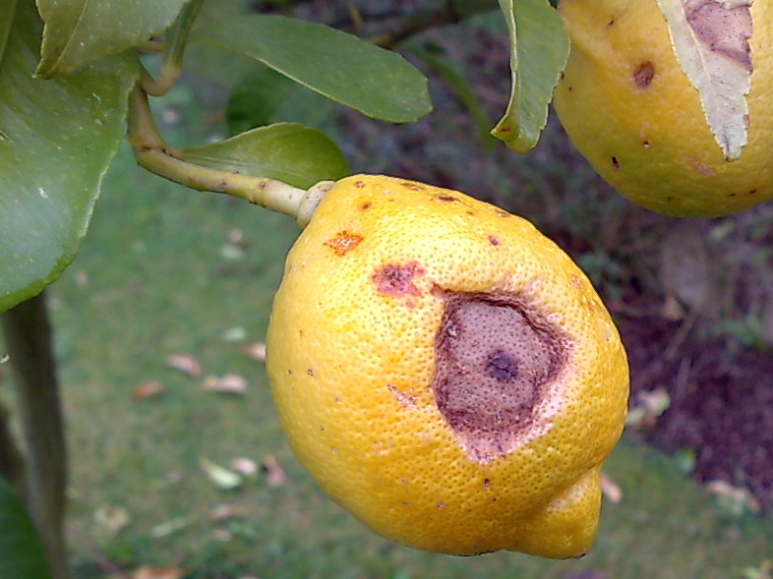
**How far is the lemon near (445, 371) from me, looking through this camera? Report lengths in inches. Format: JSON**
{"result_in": 11.2}

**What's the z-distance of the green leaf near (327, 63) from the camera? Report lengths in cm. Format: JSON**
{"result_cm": 31.9}

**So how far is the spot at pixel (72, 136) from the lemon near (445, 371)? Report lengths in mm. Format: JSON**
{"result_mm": 89}

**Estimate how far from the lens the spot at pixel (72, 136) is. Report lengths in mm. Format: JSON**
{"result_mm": 284}

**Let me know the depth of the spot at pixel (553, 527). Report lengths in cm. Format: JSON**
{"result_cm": 29.6}

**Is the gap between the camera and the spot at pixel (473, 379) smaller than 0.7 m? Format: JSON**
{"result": true}

